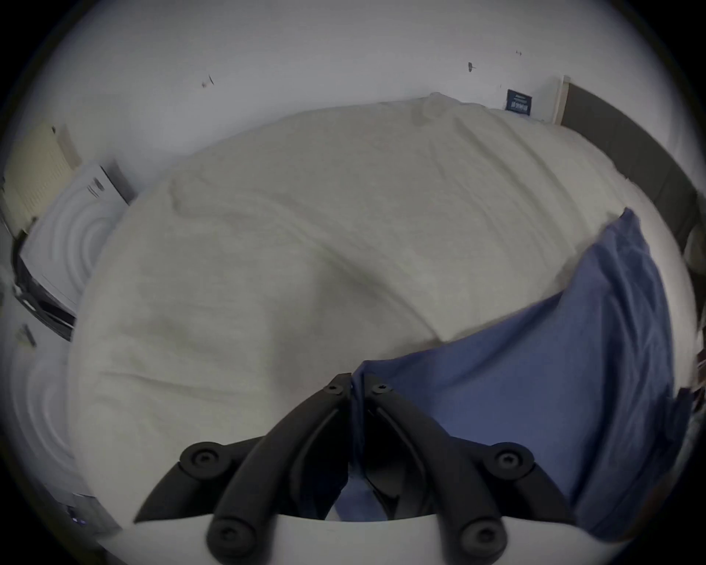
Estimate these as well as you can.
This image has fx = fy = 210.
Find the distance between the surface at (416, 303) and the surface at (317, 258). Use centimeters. About 9 cm.
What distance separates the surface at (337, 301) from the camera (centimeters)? About 15 cm.
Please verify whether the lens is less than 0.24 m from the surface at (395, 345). Yes.
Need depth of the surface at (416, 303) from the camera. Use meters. About 0.14 m.
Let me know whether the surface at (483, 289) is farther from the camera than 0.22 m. No.
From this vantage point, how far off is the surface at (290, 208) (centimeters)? About 21 cm.
